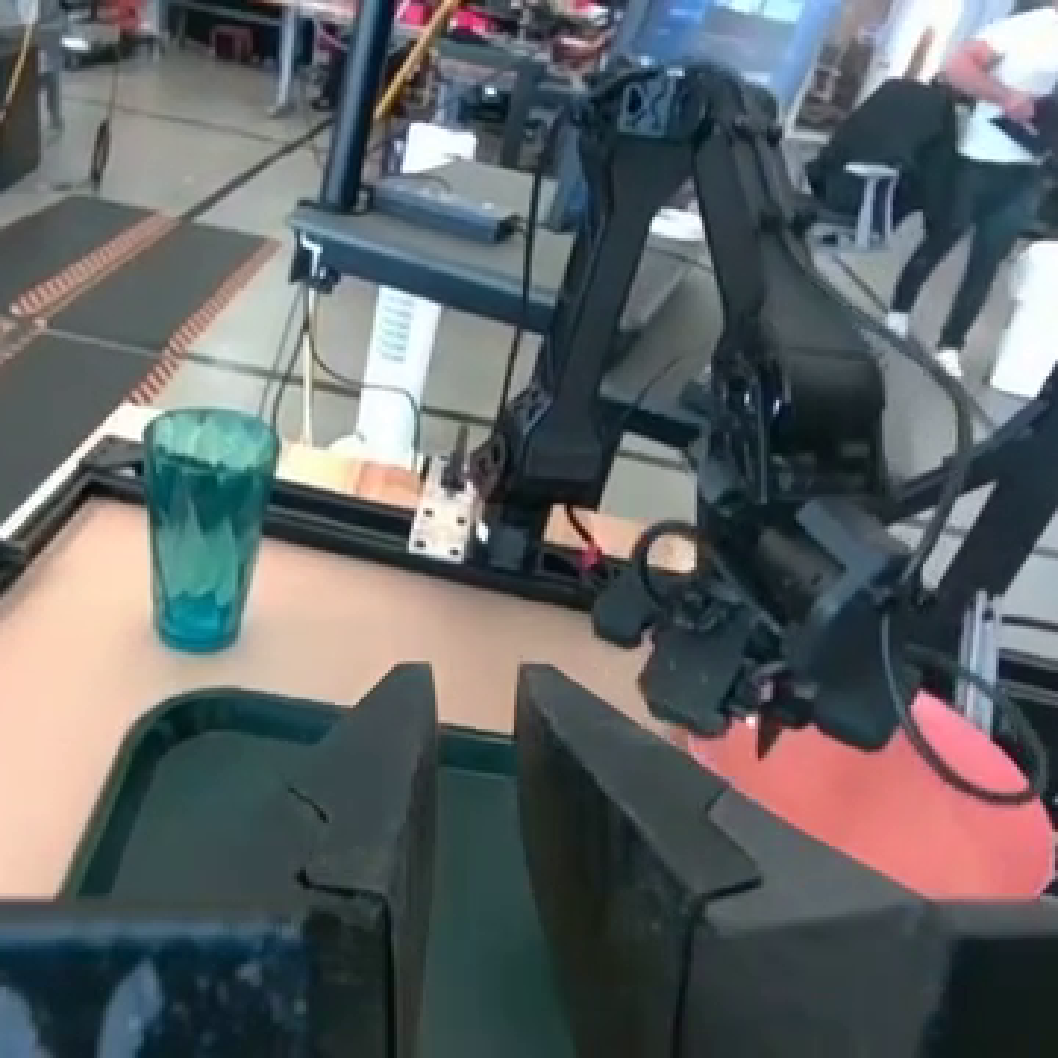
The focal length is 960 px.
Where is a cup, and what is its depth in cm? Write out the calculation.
Position in the image: (210, 442)
Edge pixels: (211, 409), (211, 650)
Apparent span = 650 - 409 = 241 px
Real span ≈ 18.9 cm
Distance = focal length * real span / apparent span = 960 * 18.9 / 241 = 75.3 cm
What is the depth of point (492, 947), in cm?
53.3
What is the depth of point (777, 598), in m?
0.508
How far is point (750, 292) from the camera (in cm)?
50.2
